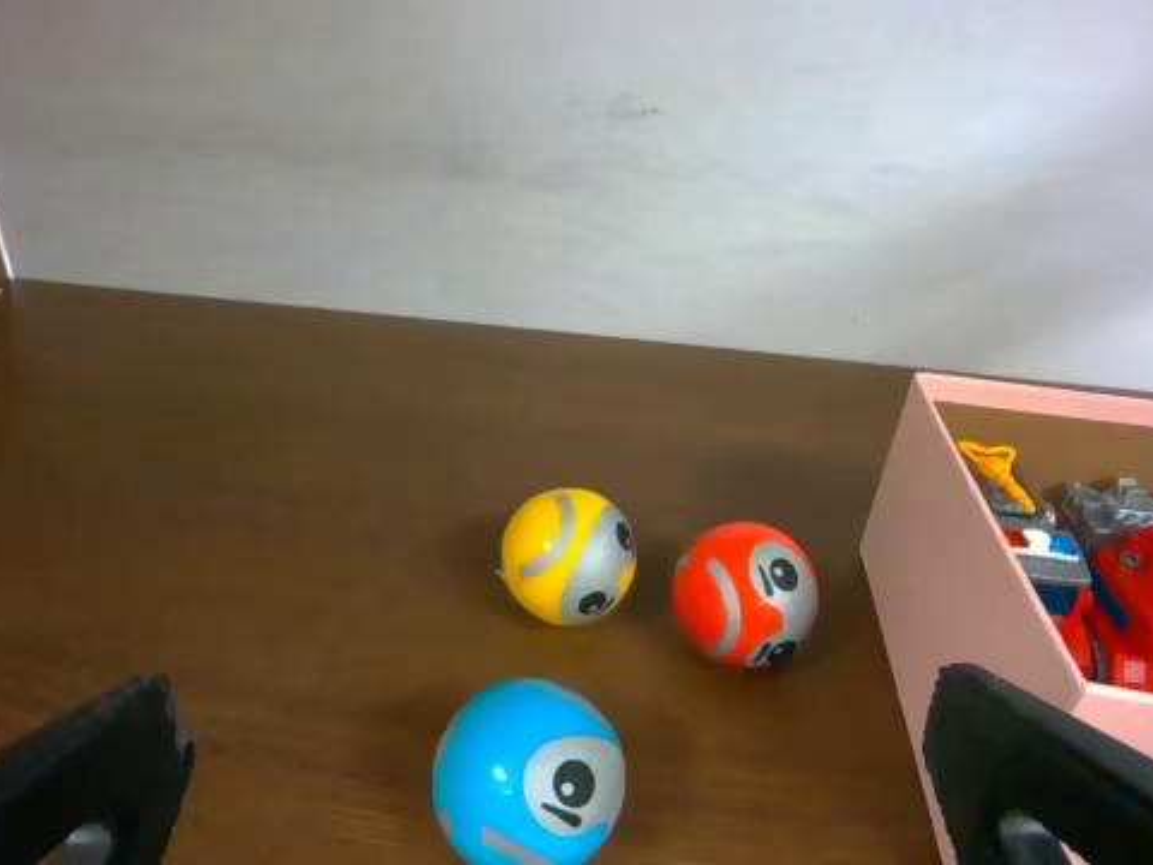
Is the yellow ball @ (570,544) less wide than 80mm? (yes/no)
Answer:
Yes
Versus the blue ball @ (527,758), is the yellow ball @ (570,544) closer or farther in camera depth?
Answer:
farther
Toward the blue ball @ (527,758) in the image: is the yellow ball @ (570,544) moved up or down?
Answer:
down
